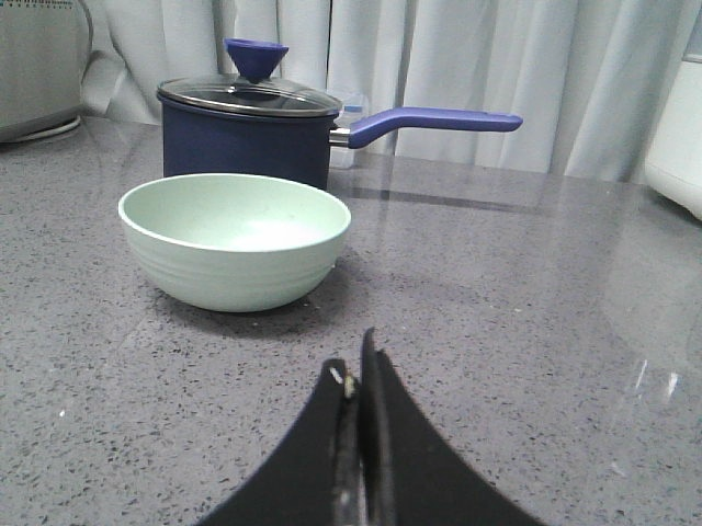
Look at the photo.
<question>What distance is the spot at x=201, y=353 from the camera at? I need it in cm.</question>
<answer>It's roughly 27.8 cm from the lens.</answer>
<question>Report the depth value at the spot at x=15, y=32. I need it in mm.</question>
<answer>Roughly 547 mm.</answer>
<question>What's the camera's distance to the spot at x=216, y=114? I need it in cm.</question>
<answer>43.8 cm, roughly.</answer>
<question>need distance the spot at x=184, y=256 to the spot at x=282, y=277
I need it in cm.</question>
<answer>That's roughly 5.0 cm.</answer>
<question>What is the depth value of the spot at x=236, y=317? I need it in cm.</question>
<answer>The spot at x=236, y=317 sits about 31.4 cm away.</answer>
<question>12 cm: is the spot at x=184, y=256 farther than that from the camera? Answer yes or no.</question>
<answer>yes</answer>
